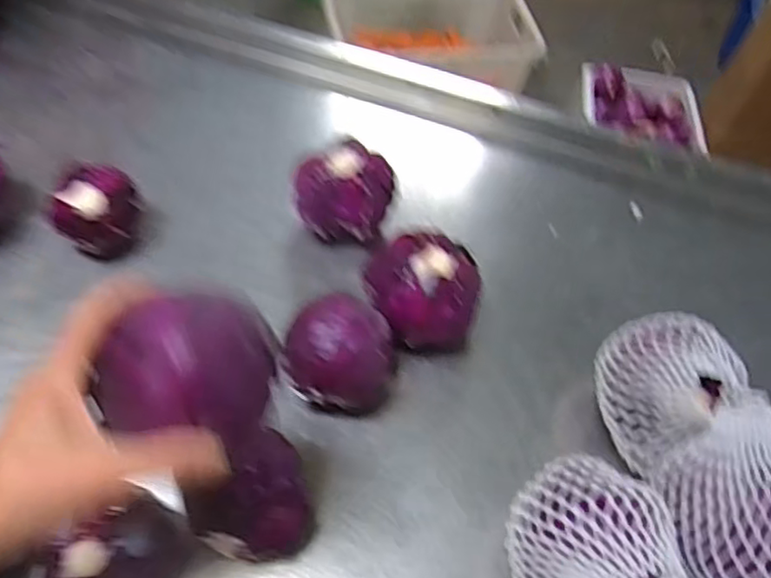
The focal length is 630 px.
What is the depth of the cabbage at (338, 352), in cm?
56.2
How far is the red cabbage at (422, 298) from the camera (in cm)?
60.6
